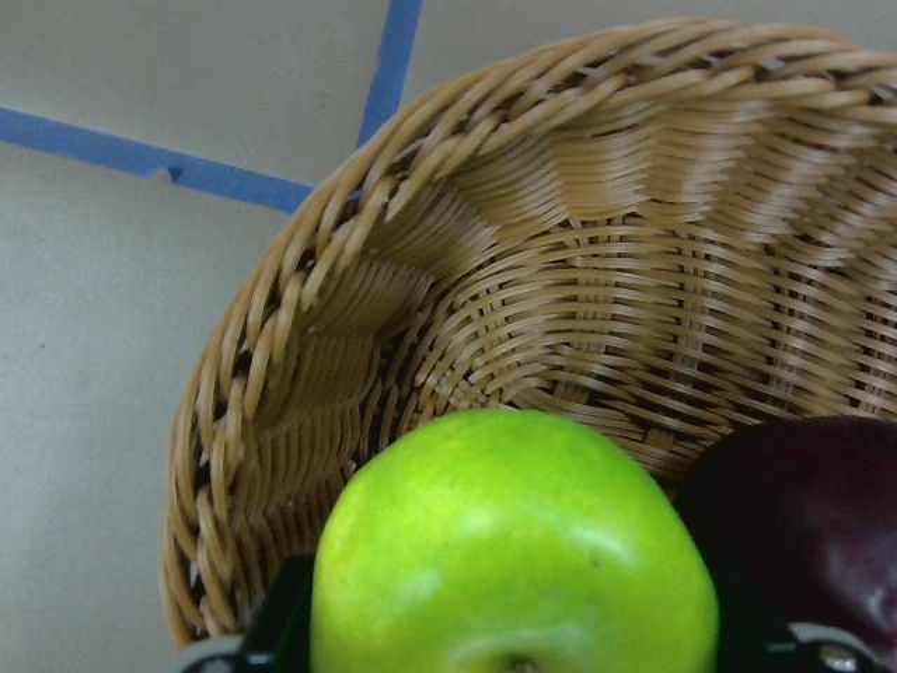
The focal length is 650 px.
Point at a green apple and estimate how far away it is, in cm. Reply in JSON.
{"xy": [513, 547], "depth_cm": 11.3}
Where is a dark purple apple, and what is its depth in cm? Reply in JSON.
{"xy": [799, 519], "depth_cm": 15.3}
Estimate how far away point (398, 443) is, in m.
0.138
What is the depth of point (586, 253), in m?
0.200
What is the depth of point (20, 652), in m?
0.210
